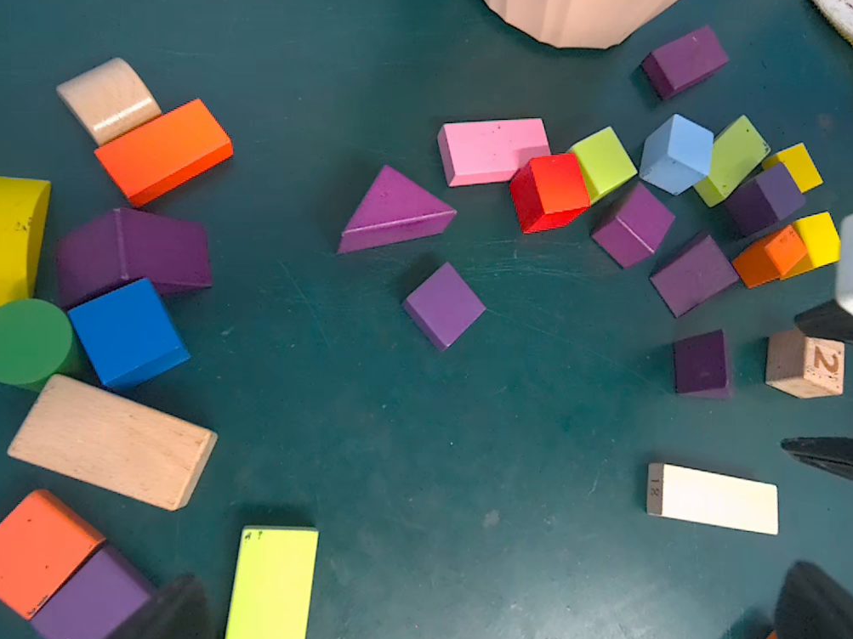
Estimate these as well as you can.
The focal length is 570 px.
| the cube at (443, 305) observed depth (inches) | 11.0 |
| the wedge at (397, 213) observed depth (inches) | 10.5 |
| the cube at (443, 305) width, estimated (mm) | 30 |
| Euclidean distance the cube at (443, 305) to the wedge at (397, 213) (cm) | 4.7 |
